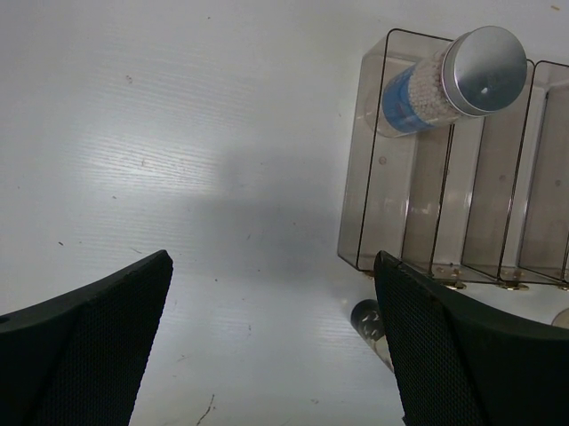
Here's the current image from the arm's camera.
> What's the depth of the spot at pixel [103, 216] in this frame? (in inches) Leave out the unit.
13.5
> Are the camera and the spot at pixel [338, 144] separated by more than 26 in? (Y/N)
N
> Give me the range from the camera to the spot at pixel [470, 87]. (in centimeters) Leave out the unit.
23.2
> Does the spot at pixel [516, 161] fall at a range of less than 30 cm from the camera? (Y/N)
N
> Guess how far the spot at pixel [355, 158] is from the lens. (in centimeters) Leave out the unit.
38.1
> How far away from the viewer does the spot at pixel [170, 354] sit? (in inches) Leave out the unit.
14.6
